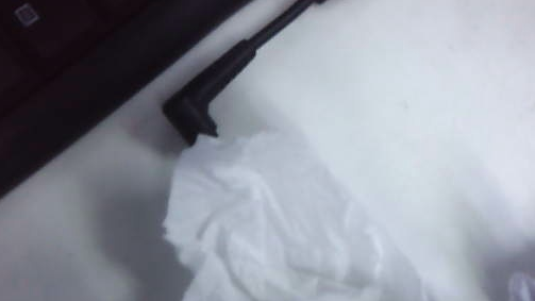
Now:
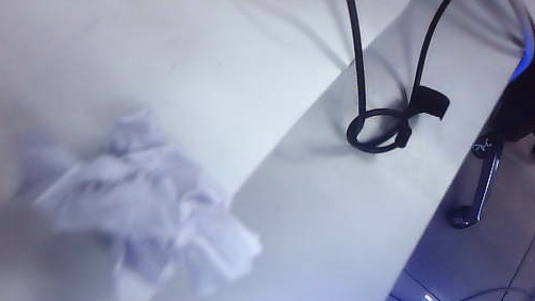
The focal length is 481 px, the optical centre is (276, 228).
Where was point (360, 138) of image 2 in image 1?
out of view
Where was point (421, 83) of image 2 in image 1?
out of view
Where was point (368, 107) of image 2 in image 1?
out of view
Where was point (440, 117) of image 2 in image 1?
out of view
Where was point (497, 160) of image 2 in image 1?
out of view
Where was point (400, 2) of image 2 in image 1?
out of view
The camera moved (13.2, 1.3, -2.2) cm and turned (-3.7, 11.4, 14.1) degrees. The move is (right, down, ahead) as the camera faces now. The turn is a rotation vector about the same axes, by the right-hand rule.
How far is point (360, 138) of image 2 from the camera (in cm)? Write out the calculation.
Match in image 1: out of view, so can't triangulate
Depth: about 33.2 cm
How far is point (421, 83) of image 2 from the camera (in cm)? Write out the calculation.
Match in image 1: out of view, so can't triangulate
Depth: about 35.7 cm
